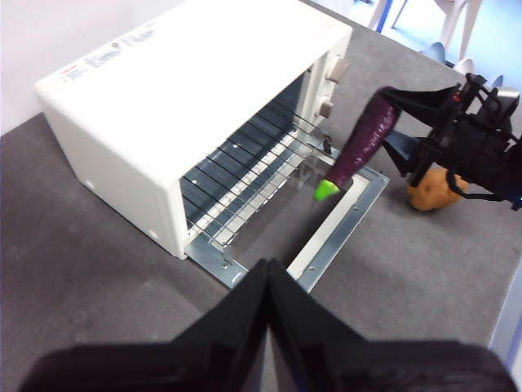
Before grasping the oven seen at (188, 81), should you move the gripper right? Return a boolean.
False
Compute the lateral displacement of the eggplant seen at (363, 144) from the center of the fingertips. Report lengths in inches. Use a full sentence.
The left-right offset of the eggplant seen at (363, 144) with respect to the end effector is 4.7 in to the right.
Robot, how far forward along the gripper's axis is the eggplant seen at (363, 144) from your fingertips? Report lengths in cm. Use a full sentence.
The along-axis distance from the fingertips to the eggplant seen at (363, 144) works out to 34.9 cm.
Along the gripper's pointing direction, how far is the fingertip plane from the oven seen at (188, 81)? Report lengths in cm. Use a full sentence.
Along where the gripper points, the separation between its tips and the oven seen at (188, 81) is 33.6 cm.
